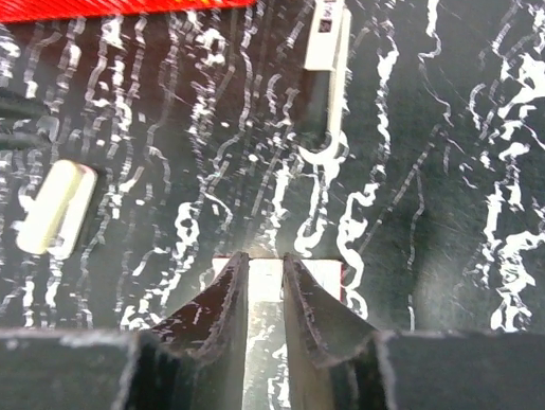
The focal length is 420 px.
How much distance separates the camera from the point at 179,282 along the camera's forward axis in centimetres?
42.8

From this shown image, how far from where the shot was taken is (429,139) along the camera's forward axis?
0.37 metres

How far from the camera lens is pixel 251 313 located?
402 millimetres

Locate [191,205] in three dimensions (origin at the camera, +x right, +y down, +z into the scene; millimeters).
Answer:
(-85, 0, 435)

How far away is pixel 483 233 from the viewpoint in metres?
0.35

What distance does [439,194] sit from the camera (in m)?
0.37

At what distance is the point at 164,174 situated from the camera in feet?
1.47

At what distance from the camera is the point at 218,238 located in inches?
16.59

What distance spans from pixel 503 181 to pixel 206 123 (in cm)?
28.8

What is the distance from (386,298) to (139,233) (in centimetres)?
26.4

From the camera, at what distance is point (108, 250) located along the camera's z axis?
1.501 ft

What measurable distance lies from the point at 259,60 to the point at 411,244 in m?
0.24

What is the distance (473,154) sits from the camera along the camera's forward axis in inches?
14.23

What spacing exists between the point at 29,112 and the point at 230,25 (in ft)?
0.95

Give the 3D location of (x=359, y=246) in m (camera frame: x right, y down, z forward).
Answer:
(0.079, 0.038, 0.380)

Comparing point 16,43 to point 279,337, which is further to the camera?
point 16,43

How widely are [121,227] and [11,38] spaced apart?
308 millimetres

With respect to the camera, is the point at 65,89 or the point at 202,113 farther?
the point at 65,89

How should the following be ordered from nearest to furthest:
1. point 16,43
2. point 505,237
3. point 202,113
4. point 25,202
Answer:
point 505,237 < point 202,113 < point 25,202 < point 16,43

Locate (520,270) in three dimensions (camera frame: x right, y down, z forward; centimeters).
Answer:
(20.5, 5.4, 34.0)

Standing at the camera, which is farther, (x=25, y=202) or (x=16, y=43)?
(x=16, y=43)

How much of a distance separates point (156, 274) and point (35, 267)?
0.16 metres

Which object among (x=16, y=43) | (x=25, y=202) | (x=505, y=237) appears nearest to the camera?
(x=505, y=237)
